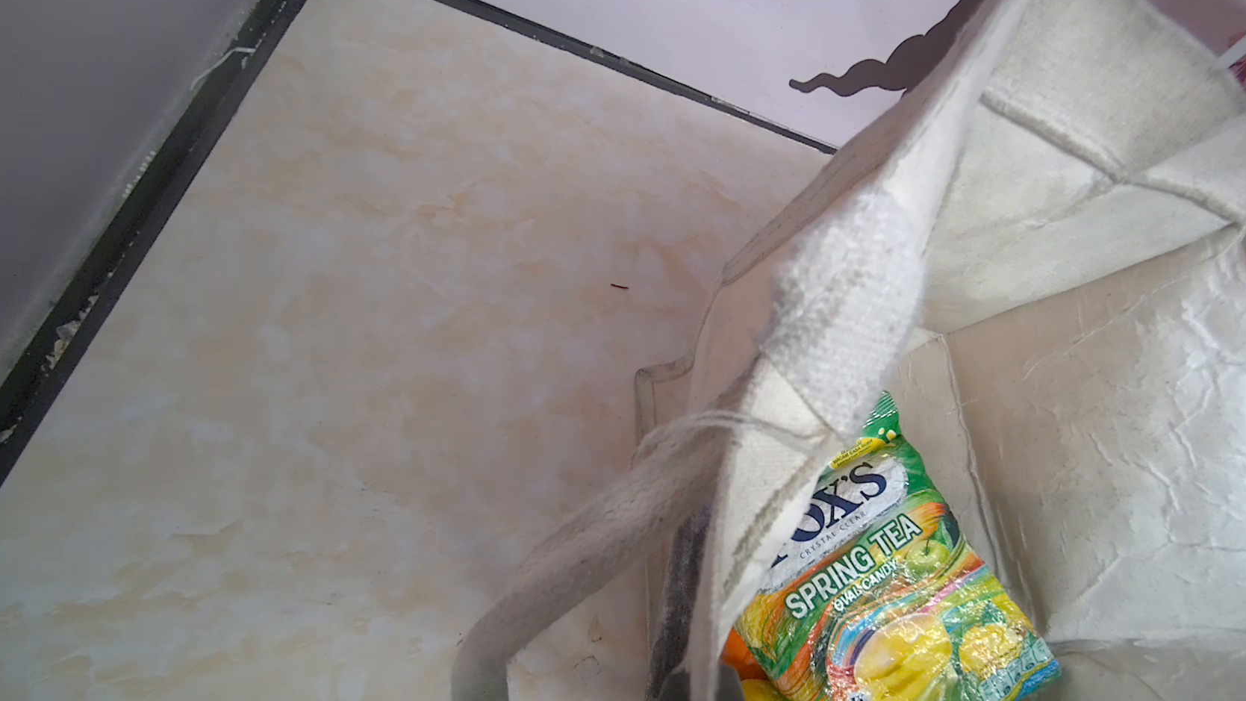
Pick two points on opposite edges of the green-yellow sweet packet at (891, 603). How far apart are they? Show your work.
Physical span ≈ 11.3 cm
Edges: (770, 680), (974, 551)
Apparent span = √((974 - 770)² + (680 - 551)²) = 241 px
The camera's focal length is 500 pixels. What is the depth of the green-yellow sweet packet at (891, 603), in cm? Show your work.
Distance = focal length · physical span / apparent span = 500 · 11.3 / 241 = 23.4 cm
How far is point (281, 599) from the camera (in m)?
0.253
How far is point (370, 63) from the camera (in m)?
0.385
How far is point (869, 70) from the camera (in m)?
0.504
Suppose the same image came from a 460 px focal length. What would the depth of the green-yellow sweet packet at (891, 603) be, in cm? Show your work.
Distance = focal length · physical span / apparent span = 460 · 11.3 / 241 = 21.6 cm
